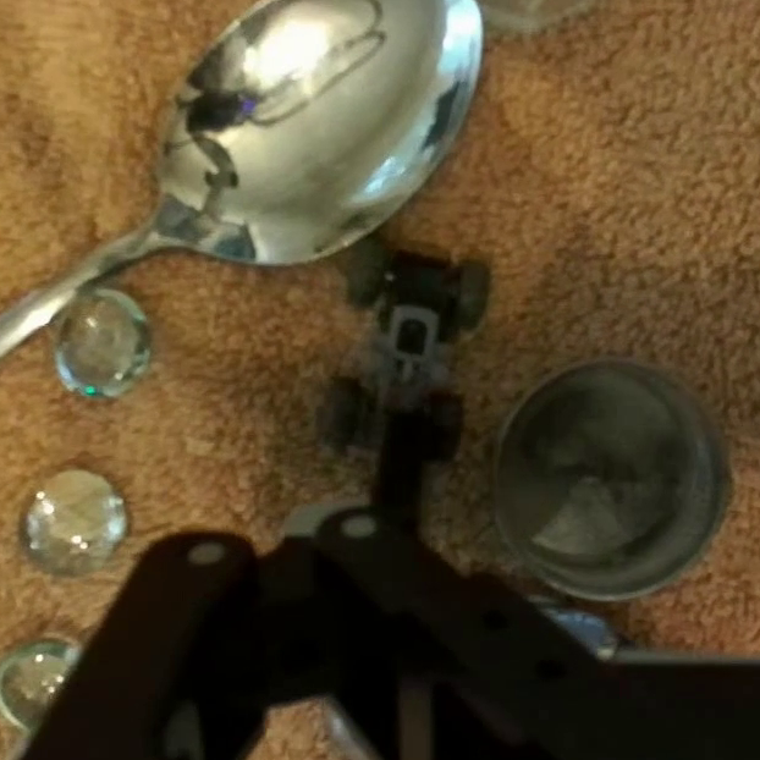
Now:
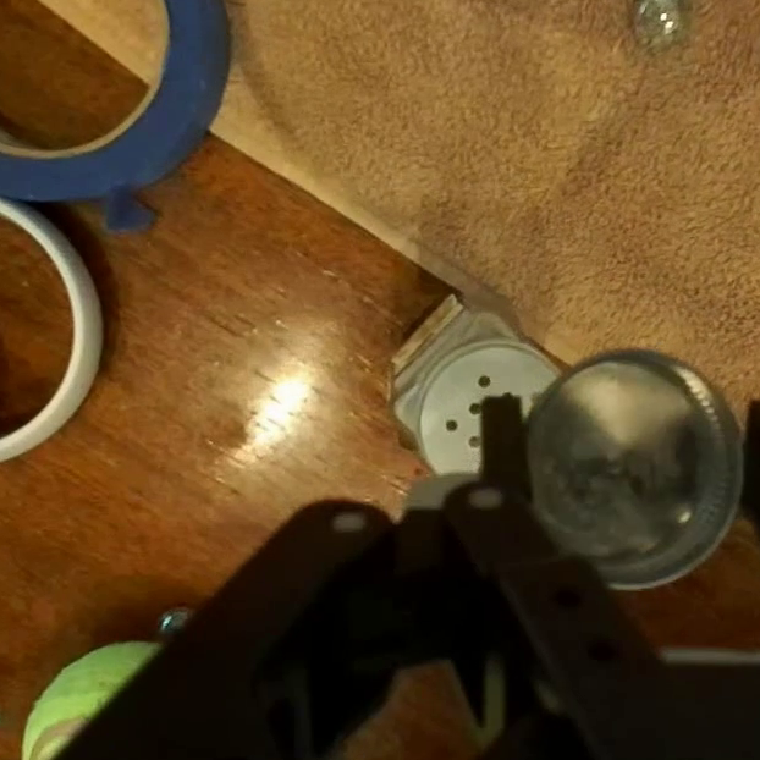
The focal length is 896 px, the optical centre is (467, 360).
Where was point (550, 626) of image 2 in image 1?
on the gripper
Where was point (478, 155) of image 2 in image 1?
out of view
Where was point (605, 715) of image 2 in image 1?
on the gripper
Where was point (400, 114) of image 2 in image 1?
out of view
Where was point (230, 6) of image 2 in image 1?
out of view
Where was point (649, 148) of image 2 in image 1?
out of view
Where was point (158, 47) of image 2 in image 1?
out of view
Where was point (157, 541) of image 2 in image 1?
out of view
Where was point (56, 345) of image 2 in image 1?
out of view
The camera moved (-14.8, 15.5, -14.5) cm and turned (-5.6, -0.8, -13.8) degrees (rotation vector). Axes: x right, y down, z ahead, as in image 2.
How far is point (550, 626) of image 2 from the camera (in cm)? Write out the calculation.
Match in image 1: it moves with the camera, so can't triangulate
Depth by eye ≈ 9.1 cm
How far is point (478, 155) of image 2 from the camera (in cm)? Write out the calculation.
Match in image 1: out of view, so can't triangulate
Depth by eye ≈ 31.2 cm
